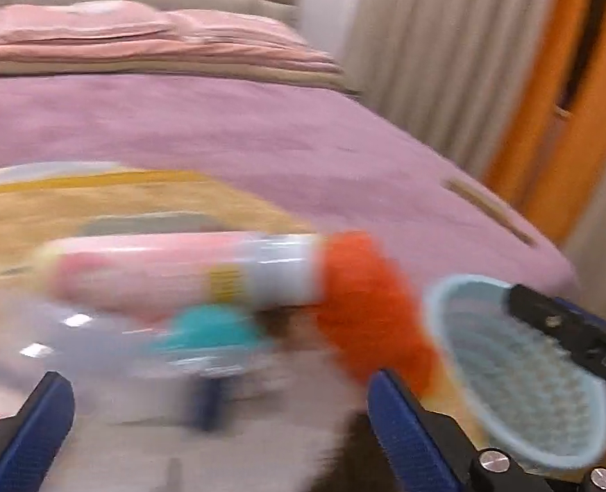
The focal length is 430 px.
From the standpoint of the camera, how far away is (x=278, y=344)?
28.5 cm

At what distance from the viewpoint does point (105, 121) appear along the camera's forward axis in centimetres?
98.1

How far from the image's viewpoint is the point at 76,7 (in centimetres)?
132.7

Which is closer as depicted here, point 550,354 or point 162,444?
point 162,444

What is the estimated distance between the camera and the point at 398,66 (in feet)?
7.626

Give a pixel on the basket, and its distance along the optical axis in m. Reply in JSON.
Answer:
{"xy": [521, 379], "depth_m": 0.514}

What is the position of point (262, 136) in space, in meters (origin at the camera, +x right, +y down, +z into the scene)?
(-0.106, -0.305, 1.159)

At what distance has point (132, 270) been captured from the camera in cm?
21.6

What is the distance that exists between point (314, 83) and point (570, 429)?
1.777 m

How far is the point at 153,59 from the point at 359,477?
5.138 feet

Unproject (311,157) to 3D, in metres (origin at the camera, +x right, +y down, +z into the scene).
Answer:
(0.026, -0.236, 1.124)

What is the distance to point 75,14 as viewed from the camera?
4.211ft

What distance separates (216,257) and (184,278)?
0.065ft

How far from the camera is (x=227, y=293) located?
0.217 meters

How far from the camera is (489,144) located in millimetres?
1908

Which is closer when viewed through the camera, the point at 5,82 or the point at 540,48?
the point at 5,82

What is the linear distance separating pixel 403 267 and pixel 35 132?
87.0 cm

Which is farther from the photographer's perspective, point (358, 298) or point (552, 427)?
point (552, 427)
